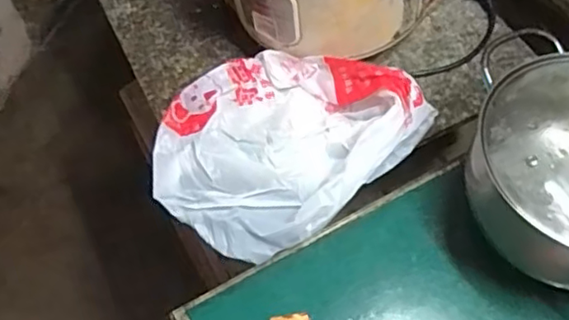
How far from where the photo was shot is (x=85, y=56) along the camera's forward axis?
1.95 m

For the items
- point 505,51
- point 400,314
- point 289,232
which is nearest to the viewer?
point 400,314

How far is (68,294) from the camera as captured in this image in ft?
5.54

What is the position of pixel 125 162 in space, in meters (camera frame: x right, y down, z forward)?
(-0.437, 0.008, 1.749)

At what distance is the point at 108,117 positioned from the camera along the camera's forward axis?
1.84m

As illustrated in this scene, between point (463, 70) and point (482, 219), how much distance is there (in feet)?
0.80

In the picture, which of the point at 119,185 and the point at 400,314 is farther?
the point at 119,185

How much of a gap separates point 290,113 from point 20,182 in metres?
1.27

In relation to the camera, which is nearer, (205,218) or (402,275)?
(402,275)

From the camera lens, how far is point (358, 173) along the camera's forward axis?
2.216 feet

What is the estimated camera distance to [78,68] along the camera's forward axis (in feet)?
6.38

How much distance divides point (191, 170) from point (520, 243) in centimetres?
37.3

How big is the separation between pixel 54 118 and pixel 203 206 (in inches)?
50.95

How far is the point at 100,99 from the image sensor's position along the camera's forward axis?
1881 millimetres

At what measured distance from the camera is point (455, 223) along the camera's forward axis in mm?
661

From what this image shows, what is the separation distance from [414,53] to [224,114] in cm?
26.8

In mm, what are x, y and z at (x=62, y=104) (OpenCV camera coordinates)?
(-653, -164, 1877)

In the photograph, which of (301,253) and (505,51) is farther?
(505,51)

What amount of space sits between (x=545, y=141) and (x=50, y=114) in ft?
5.25

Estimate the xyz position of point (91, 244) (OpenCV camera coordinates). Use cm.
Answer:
(-52.0, 22.9, 172.0)

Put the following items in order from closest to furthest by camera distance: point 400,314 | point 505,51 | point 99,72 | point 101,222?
point 400,314
point 505,51
point 101,222
point 99,72

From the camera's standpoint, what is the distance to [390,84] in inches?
27.59

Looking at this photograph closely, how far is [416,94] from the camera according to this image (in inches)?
28.00
